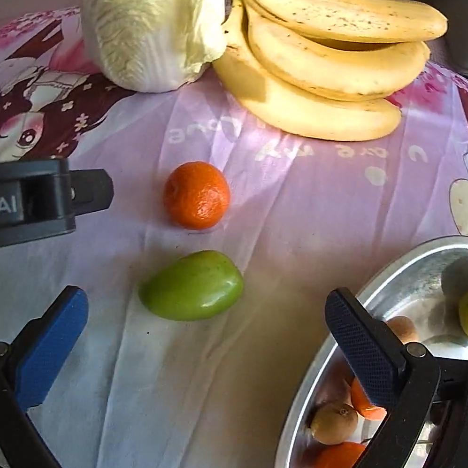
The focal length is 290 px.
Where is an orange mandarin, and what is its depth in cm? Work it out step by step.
Position in the image: (197, 195)
Edges: (193, 229), (200, 161)
Span in the image = sqrt((200 - 193)**2 + (229 - 161)**2) = 68 px
Physical span ~ 3.9 cm
Depth = focal length * physical span / span in the image = 290 * 3.9 / 68 = 16.6 cm
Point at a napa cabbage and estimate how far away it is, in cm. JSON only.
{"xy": [152, 0], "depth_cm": 13.8}
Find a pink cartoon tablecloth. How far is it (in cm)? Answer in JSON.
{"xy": [293, 202], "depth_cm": 18.1}
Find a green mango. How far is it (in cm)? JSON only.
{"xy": [192, 286], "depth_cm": 13.7}
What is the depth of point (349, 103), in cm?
19.0
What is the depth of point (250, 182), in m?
0.191
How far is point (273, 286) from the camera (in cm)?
15.9
